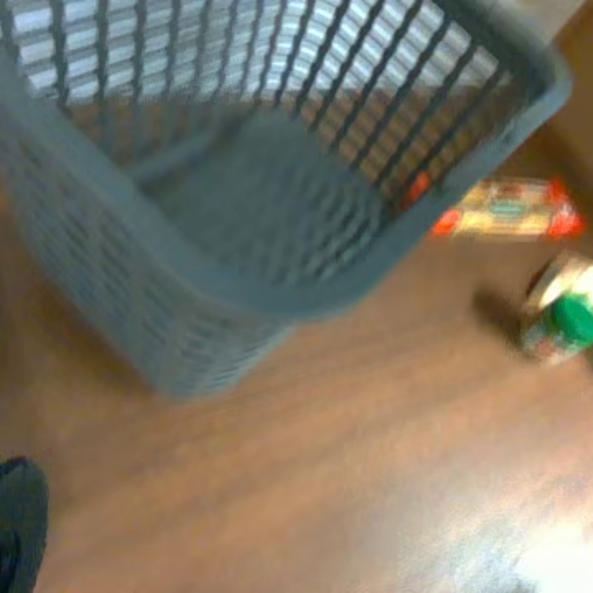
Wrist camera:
open gripper how much for the green-lidded jar (inches)? Answer: 2.4 inches
Can u tell how long the green-lidded jar is
I need it in inches. Answer: 3.6 inches
